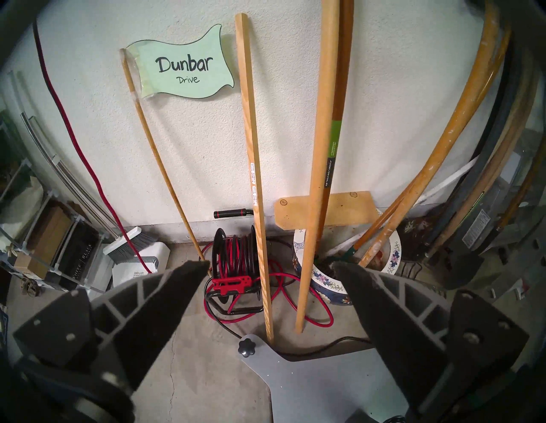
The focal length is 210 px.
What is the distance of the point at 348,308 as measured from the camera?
839 millimetres

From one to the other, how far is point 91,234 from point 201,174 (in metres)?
0.697

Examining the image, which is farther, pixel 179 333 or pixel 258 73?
pixel 179 333

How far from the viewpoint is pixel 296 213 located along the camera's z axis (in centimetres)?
76.6

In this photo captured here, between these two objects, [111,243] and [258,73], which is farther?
[111,243]

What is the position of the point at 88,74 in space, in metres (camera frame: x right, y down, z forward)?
(-0.472, -0.356, 0.404)

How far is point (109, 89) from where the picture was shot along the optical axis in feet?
1.469

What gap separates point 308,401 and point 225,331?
16.50 inches

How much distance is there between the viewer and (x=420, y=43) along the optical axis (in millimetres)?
385

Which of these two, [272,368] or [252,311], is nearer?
[272,368]

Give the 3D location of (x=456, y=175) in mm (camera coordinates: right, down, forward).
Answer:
(597, -120, 583)

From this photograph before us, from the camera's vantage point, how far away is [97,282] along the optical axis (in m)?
0.896

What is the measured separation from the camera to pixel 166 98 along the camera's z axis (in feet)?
1.584

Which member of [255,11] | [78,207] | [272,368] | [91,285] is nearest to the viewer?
[255,11]

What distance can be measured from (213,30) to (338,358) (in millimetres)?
988

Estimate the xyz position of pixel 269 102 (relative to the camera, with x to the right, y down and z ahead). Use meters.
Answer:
(-0.006, -0.281, 0.511)

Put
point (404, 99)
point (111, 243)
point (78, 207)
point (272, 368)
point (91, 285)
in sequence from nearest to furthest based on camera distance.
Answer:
point (404, 99)
point (272, 368)
point (78, 207)
point (91, 285)
point (111, 243)

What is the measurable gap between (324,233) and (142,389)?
1.024 metres

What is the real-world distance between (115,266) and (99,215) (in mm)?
347

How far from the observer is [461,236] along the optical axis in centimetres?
80.6

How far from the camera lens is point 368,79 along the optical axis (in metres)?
0.469

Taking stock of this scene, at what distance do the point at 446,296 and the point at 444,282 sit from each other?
0.205 feet

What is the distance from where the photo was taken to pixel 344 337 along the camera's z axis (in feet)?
2.542
